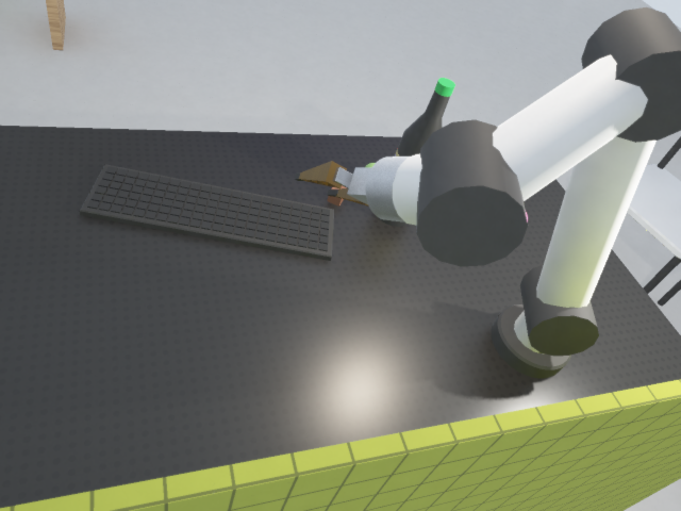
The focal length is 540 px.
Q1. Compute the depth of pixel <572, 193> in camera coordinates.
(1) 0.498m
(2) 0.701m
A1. (2)

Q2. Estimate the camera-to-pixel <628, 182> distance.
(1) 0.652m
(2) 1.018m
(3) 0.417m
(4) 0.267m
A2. (1)

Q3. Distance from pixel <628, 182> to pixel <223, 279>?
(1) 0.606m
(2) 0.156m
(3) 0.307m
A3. (1)

